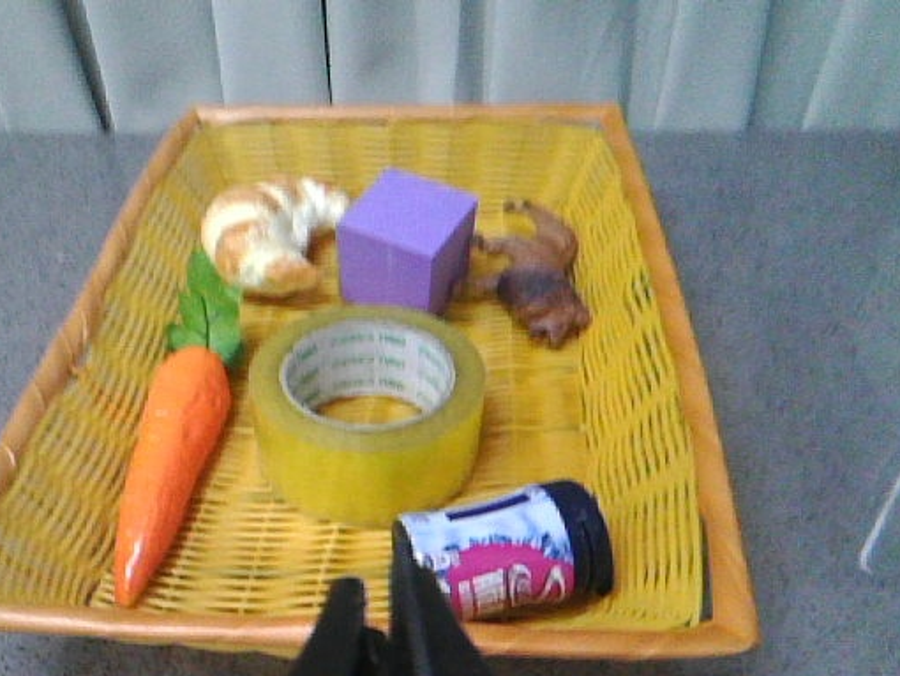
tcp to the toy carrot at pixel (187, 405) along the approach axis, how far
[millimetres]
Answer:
About 289 millimetres.
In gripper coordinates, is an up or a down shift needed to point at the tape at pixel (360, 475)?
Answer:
For pointing at the tape at pixel (360, 475), the required vertical shift in the tool frame is down.
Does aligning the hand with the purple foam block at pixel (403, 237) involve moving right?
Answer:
Yes.
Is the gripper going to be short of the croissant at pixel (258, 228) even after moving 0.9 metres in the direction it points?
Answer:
No.
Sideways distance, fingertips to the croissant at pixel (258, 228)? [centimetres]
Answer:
Probably 6.9 centimetres left.
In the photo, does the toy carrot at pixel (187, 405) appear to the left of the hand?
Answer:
Yes.
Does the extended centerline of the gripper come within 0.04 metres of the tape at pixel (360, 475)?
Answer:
No.
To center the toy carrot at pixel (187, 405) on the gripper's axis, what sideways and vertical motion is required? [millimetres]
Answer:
Move the gripper 91 millimetres left and 75 millimetres down.
